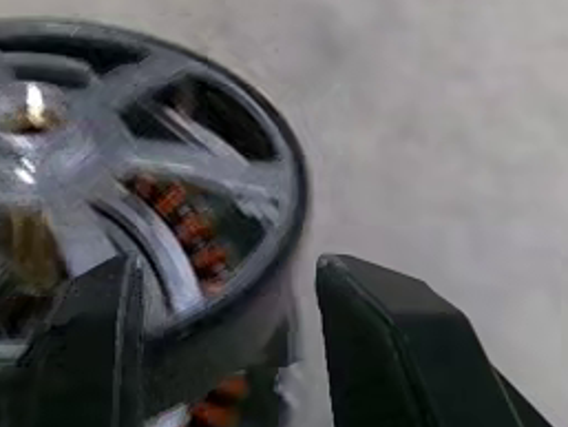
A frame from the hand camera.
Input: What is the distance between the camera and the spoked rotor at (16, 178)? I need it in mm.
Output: The spoked rotor at (16, 178) sits about 110 millimeters away.
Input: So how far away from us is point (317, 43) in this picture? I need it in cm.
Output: Its depth is about 21.8 centimeters.
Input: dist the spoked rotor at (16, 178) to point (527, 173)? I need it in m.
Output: It comes to 0.161 meters.
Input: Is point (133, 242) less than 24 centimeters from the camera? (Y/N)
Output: Y
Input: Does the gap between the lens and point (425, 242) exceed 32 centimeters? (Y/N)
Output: N
